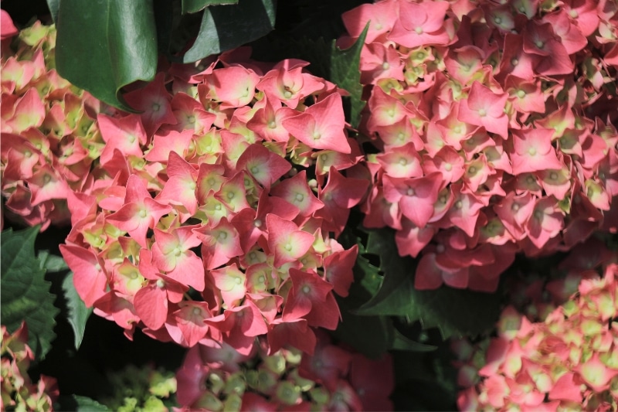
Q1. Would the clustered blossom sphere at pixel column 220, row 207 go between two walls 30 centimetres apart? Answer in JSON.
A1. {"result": true}

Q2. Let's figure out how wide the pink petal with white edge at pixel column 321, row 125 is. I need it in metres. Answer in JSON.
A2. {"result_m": 0.030}

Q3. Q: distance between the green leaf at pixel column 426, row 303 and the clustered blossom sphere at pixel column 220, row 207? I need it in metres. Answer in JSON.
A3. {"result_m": 0.156}

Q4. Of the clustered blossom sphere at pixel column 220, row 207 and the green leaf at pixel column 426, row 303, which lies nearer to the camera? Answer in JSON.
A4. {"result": "clustered blossom sphere"}

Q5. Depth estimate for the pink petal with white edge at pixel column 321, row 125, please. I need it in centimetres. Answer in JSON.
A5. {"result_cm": 52.7}

